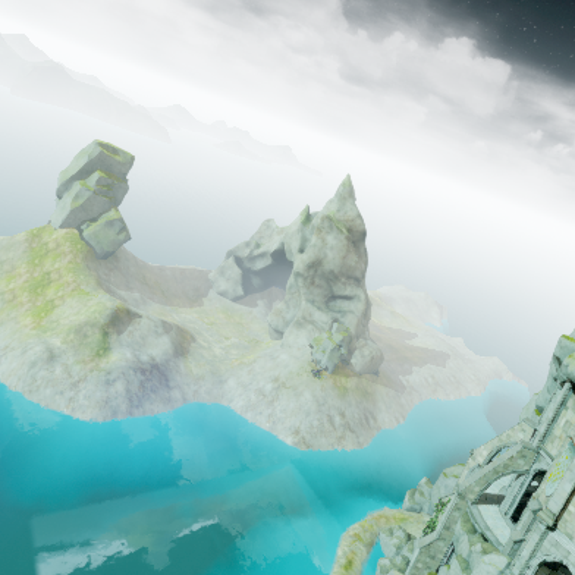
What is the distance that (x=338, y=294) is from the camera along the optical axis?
3117 inches

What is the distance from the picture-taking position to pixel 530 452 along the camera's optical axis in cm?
3485

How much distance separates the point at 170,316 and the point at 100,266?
44.0 feet

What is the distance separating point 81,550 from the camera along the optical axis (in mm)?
49357

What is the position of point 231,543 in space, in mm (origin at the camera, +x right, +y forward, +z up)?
(-5677, 51364, -27535)

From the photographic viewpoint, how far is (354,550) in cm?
4839

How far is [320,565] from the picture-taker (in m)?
47.0

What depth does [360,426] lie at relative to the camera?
226ft

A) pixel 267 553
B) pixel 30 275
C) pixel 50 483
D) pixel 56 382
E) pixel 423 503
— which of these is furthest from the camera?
pixel 30 275

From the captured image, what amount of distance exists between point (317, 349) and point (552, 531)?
46.4 m

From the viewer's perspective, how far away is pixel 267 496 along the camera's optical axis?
58.4 meters

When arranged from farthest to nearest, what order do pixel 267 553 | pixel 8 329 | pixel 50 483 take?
pixel 8 329 → pixel 50 483 → pixel 267 553

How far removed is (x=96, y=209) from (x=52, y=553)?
5004 centimetres

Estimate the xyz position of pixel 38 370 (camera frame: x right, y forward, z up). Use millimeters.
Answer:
(-28825, 59578, -9888)

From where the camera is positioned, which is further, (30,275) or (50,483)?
(30,275)

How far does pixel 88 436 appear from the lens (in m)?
56.2

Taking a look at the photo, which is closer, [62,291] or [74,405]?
[74,405]

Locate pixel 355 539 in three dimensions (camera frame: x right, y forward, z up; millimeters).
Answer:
(7628, 49883, -27160)

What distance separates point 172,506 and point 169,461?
532cm

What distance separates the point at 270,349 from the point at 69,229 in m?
36.5

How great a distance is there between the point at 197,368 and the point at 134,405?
11.3m

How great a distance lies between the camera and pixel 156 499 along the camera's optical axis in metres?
54.5

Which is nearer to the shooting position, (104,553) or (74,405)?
(104,553)
